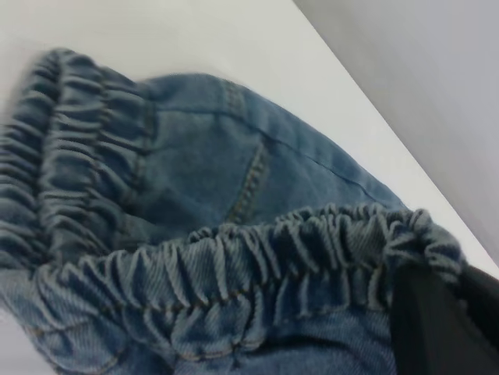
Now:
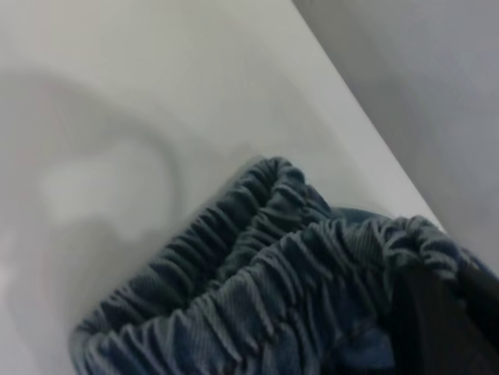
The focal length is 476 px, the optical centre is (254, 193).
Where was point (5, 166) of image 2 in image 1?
out of view
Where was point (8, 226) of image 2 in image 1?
out of view
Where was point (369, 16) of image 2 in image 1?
out of view
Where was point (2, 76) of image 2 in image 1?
out of view
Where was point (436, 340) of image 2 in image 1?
on the gripper
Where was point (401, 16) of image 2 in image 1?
out of view
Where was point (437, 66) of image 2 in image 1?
out of view
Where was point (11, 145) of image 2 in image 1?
out of view
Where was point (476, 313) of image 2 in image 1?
on the gripper
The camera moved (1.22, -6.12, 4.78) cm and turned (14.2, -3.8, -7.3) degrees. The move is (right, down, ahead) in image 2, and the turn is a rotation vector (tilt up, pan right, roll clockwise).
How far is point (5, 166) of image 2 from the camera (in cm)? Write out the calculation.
Match in image 1: out of view, so can't triangulate
Depth: about 16.9 cm
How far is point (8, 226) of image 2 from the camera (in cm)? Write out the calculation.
Match in image 1: out of view, so can't triangulate
Depth: about 16.6 cm
